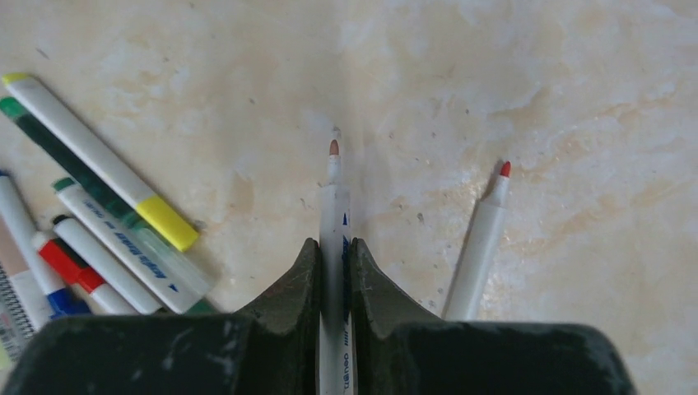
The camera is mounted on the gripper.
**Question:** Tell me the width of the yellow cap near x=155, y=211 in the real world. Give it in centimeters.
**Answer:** I'd say 1.2 centimeters.

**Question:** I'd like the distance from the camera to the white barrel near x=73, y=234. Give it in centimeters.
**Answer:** The camera is 18.0 centimeters from the white barrel near x=73, y=234.

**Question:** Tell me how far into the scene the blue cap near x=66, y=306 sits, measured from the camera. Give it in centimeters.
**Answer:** About 18.5 centimeters from the camera.

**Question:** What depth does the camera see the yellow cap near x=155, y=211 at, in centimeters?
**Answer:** Close to 17.4 centimeters.

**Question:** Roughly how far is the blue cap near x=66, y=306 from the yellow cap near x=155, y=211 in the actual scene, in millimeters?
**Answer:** That's roughly 75 millimeters.

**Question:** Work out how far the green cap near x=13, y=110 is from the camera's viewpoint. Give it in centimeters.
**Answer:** About 17.7 centimeters.

